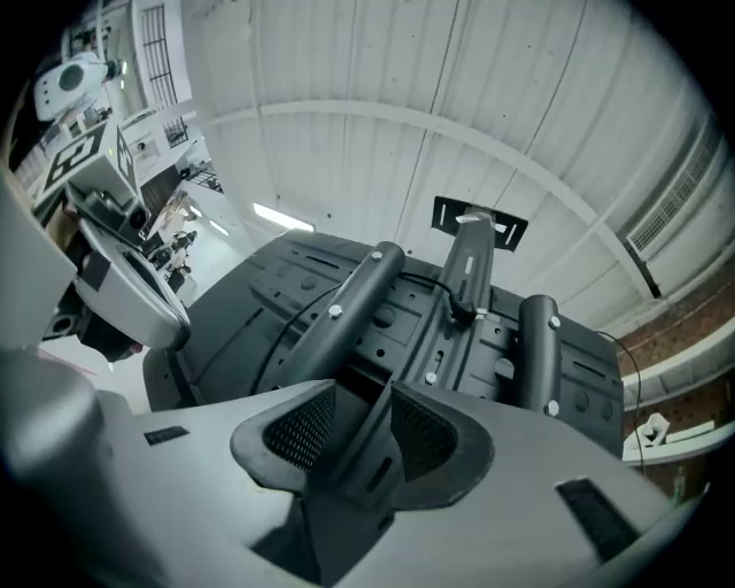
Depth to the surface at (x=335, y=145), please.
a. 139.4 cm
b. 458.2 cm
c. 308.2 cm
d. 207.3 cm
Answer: a. 139.4 cm
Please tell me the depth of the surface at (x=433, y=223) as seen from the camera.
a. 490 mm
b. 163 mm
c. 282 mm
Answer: a. 490 mm
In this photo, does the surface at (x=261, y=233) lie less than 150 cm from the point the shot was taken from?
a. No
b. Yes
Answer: a. No
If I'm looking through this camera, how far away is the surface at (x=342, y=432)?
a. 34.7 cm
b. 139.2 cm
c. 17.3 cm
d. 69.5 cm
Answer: c. 17.3 cm
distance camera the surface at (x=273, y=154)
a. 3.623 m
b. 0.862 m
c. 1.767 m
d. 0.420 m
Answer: c. 1.767 m
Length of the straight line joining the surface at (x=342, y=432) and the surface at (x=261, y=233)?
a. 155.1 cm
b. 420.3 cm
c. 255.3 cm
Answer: b. 420.3 cm
